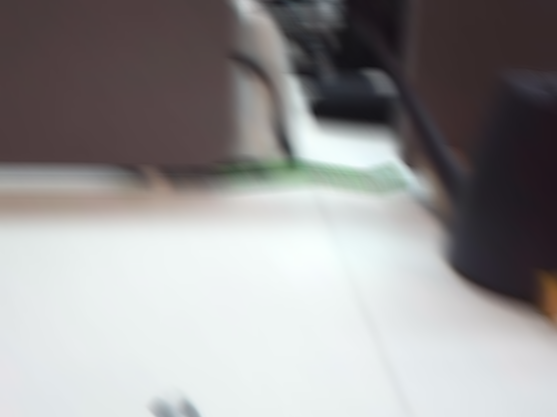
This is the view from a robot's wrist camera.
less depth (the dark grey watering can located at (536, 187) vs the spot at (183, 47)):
dark grey watering can located at (536, 187)
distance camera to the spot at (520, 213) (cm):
50
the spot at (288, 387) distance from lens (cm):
40
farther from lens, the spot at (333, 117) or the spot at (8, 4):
spot at (333, 117)
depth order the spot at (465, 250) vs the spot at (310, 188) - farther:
spot at (310, 188)
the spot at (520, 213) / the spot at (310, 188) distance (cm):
30
